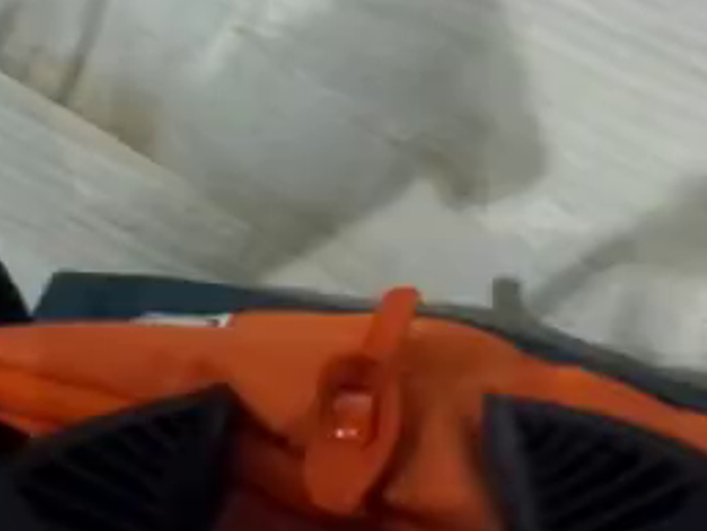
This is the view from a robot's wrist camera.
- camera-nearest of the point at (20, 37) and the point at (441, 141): The point at (441, 141)
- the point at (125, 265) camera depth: 31 cm
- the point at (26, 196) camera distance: 32 cm
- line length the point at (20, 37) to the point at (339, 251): 13 cm
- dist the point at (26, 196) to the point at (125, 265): 4 cm
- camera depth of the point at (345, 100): 28 cm
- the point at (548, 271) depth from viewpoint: 27 cm
